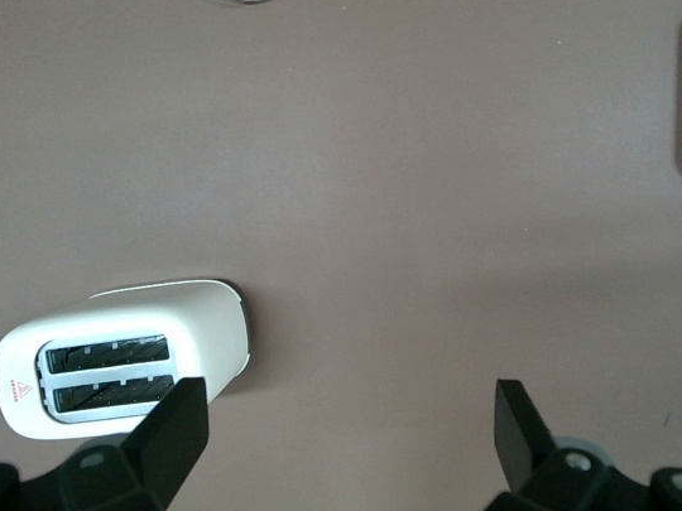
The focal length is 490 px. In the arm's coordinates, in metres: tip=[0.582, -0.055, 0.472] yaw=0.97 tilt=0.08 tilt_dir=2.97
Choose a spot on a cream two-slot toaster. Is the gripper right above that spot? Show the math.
Cream two-slot toaster: at (126, 357)
Spot straight below the gripper: (387, 266)
Error right in the image ≈ -0.276 m
Error up in the image ≈ -0.081 m
Image right, in the arm's axes = (cos(yaw), sin(yaw)) = (cos(0.97), sin(0.97)) = (0.565, 0.825)
Image up, in the arm's axes = (-sin(yaw), cos(yaw)) = (-0.825, 0.565)
Move = error right * image right + error up * image up = -0.276 * (0.565, 0.825) + (-0.081) * (-0.825, 0.565) = (-0.089, -0.273) m
Goal = tip + move = (0.582, -0.055) + (-0.089, -0.273) = (0.493, -0.328) m
Length of the move = sqrt((-0.089)^2 + (-0.273)^2) = 0.287 m
Lined up (within 0.02 m)? 0.287 >= 0.02, so no
